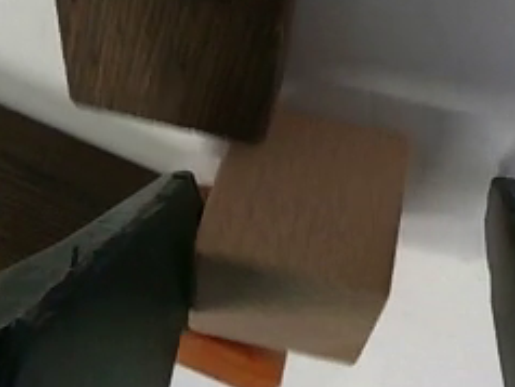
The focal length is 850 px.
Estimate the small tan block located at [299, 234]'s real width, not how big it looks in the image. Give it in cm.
2.9 centimeters.
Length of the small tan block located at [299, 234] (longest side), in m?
0.041 meters.
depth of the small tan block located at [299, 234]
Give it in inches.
5.0 inches.
